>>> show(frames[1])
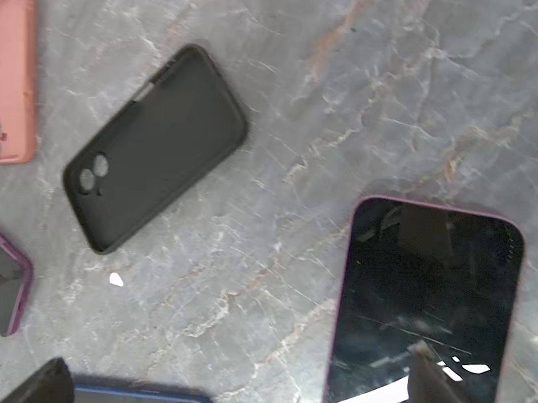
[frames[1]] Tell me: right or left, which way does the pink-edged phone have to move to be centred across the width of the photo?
left
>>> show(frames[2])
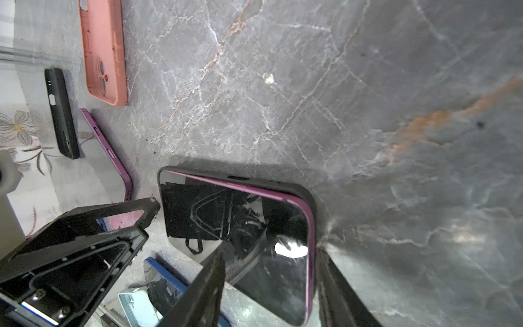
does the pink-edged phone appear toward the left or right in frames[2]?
left
